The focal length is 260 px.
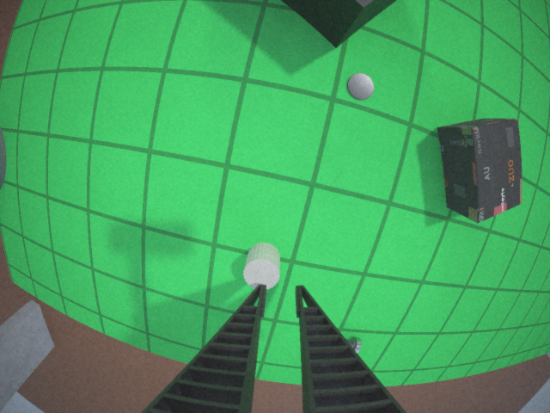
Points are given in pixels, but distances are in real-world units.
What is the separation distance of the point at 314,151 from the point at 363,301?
129mm

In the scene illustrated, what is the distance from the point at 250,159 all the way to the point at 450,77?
0.17 metres

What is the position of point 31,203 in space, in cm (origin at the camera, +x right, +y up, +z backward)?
(-25.2, 0.3, -18.1)

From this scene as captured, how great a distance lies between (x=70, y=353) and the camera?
1271 millimetres

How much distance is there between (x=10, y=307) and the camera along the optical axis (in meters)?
1.22

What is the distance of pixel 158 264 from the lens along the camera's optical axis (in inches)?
7.54

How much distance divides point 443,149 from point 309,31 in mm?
126

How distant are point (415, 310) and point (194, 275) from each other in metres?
0.20

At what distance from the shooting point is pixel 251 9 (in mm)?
139

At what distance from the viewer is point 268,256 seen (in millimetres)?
164

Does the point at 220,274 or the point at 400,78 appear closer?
the point at 400,78

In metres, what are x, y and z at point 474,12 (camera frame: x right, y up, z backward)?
(0.172, 0.167, -0.127)

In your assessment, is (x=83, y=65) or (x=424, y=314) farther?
(x=424, y=314)

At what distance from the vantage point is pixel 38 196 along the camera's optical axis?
0.18 meters

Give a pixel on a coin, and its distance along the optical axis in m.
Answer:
(360,86), 0.151 m

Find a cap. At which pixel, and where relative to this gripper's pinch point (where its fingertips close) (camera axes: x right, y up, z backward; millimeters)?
(262, 266), offset (-12, 15, -2)

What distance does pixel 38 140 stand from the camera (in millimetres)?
164

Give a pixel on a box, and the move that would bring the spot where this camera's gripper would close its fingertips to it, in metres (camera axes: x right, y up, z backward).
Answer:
[481, 167], offset (0.127, 0.077, 0.034)

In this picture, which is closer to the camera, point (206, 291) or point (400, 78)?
point (400, 78)

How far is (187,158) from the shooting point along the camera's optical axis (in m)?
0.17
